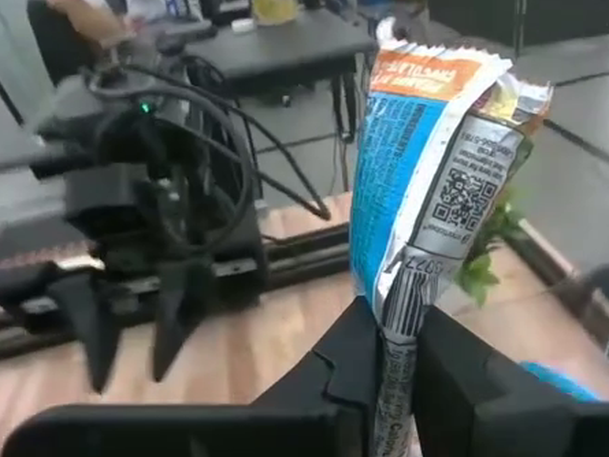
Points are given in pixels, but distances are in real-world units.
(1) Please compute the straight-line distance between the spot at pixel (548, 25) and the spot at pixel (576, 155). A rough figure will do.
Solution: ~167 centimeters
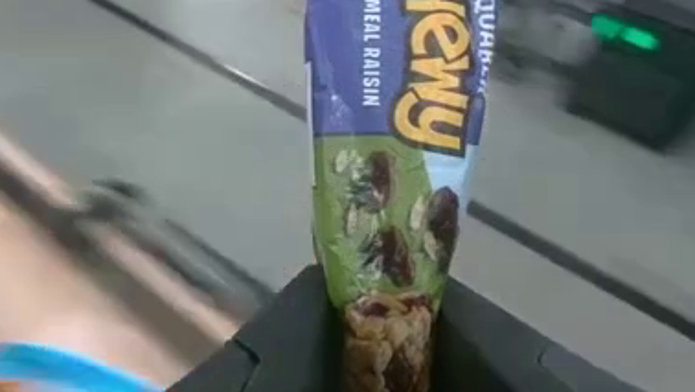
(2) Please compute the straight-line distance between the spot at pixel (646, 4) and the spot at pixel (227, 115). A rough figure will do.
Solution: ~155 centimeters
